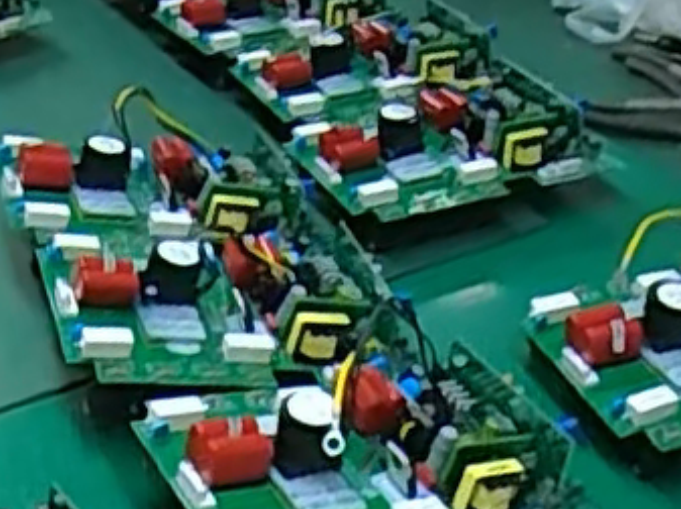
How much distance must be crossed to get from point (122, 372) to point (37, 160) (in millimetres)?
172

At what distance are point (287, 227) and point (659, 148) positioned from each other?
29.7cm

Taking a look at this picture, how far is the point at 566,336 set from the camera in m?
0.584

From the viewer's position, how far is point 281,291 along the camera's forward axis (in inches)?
23.75

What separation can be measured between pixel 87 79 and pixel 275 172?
0.918ft

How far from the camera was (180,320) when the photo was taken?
568 millimetres

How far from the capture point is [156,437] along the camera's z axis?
1.612ft

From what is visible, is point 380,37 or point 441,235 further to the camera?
point 380,37

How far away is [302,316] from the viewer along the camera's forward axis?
584mm

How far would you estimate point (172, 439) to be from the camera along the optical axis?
1.609ft

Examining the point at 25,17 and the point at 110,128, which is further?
the point at 25,17

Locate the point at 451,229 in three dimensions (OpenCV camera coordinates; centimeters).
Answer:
(6.4, -1.5, 71.8)

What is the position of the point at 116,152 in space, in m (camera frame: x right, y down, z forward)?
(-0.123, -0.056, 0.657)

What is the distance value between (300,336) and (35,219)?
0.152 m

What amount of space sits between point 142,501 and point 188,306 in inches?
3.75

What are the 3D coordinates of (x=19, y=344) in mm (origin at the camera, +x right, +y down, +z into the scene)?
(-163, 46, 614)

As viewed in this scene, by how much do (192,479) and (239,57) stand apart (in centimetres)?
44.3

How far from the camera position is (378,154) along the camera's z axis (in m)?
0.725

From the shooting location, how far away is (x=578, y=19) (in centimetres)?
102.3

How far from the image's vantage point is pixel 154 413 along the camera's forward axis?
0.496 m
